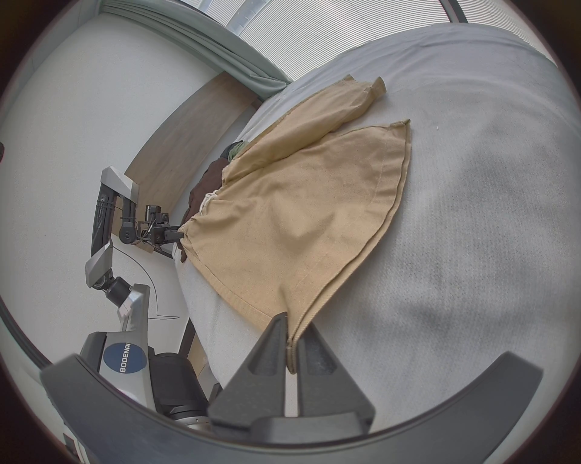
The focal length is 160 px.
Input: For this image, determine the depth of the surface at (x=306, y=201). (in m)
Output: 0.166 m
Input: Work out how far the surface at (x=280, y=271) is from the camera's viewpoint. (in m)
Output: 0.148 m
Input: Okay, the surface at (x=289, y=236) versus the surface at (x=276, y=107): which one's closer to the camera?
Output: The surface at (x=289, y=236)
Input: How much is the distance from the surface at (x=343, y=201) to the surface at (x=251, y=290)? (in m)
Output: 0.129 m
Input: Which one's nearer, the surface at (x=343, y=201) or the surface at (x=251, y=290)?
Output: The surface at (x=343, y=201)
